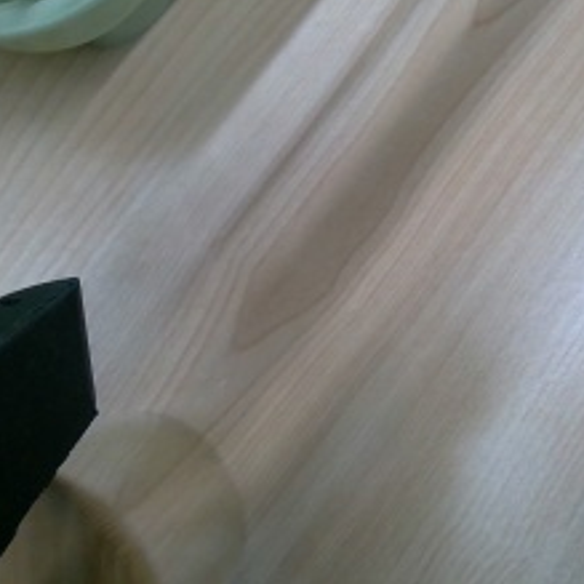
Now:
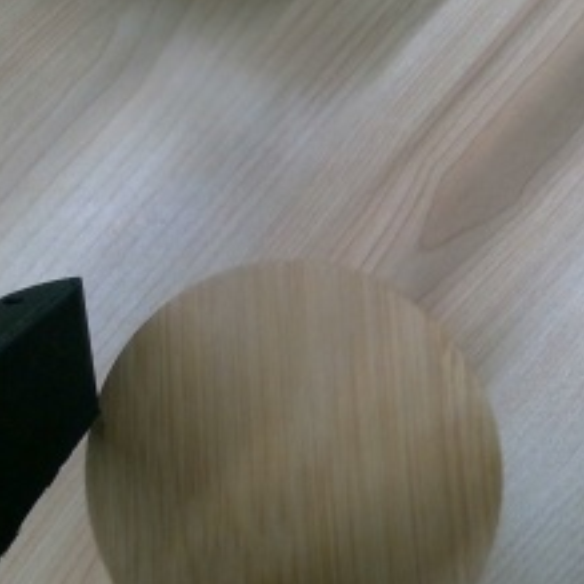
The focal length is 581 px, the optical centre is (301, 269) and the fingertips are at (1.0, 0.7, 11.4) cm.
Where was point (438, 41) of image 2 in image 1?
[245, 128]
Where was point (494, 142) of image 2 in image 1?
[305, 231]
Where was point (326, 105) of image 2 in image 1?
[133, 201]
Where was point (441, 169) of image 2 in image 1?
[252, 262]
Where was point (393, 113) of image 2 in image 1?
[201, 206]
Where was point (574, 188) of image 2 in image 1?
[387, 273]
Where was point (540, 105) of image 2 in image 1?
[349, 189]
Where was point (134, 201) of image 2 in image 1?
out of view
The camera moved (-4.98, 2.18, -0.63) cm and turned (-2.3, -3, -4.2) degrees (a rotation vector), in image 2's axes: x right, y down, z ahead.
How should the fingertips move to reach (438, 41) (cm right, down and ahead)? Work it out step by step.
In image 1: (245, 128)
Lens distortion: small
Corrected for the turn = (245, 128) rotated by (2.3, 3, 4.2) degrees = (287, 101)
Shift in x = 287 - 438 = -151 px
Pixels from centre = 287 - 301 = -14 px
Depth = (focal length × move right - pixels from centre × move ahead) / shift = (581 × (-4.98) - (-14) × (-0.63)) / (-151) = (-2893.38 - 8.82) / (-151) = -2902.2 / (-151) = 19.2 cm
Right of the camera = (x - centre x) × depth / focal length = (438 - 301) × 19.2 / 581 = 4.5 cm
Down from the camera = (y - centre y) × depth / focal length = (41 - 269) × 19.2 / 581 = -7.5 cm
From the fingertips = (right, down, depth) - fingertips = (4.5, -7.5, 19.2) - (1.0, 0.7, 11.4) = (3.5, -8.2, 7.8) cm
Between the fingers? no
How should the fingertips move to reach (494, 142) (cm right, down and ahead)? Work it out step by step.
In image 1: (305, 231)
Lens distortion: small
Corrected for the turn = (305, 231) rotated by (2.3, 3, 4.2) degrees = (339, 209)
Shift in x = 339 - 494 = -155 px
Pixels from centre = 339 - 301 = 38 px
Depth = (focal length × move right - pixels from centre × move ahead) / shift = (581 × (-4.98) - 38 × (-0.63)) / (-155) = (-2893.38 - (-23.94)) / (-155) = -2869.44 / (-155) = 18.5 cm
Right of the camera = (x - centre x) × depth / focal length = (494 - 301) × 18.5 / 581 = 6.1 cm
Down from the camera = (y - centre y) × depth / focal length = (142 - 269) × 18.5 / 581 = -4.0 cm
From the fingertips = (right, down, depth) - fingertips = (6.1, -4.0, 18.5) - (1.0, 0.7, 11.4) = (5.1, -4.7, 7.1) cm
Between the fingers? no
